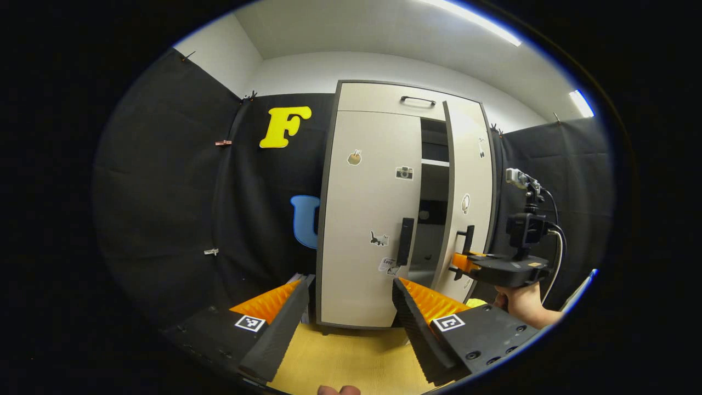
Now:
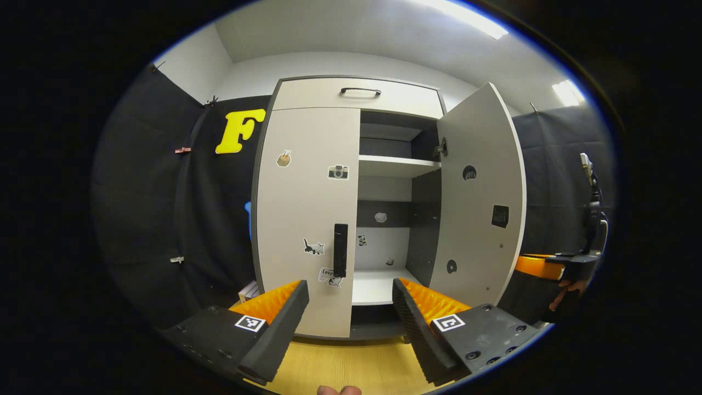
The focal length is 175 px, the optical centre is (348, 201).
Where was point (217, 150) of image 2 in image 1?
[261, 144]
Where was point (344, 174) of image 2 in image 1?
[409, 175]
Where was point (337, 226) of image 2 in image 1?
[405, 220]
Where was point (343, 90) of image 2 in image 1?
[403, 98]
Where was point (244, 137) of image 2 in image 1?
[290, 133]
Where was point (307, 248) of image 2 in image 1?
[373, 239]
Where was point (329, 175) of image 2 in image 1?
[396, 175]
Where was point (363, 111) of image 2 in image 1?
[422, 119]
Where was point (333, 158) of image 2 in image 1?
[400, 160]
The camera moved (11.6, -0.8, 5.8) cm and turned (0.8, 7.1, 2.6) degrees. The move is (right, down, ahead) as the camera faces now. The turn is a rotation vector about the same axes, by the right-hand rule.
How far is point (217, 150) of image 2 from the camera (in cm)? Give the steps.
Same point in image 1: (261, 144)
Lens distortion: too large to triangulate
Depth by eye ≈ 73.9 cm
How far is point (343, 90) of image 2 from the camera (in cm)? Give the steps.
Same point in image 1: (403, 98)
Lens distortion: too large to triangulate
Depth by eye ≈ 42.3 cm
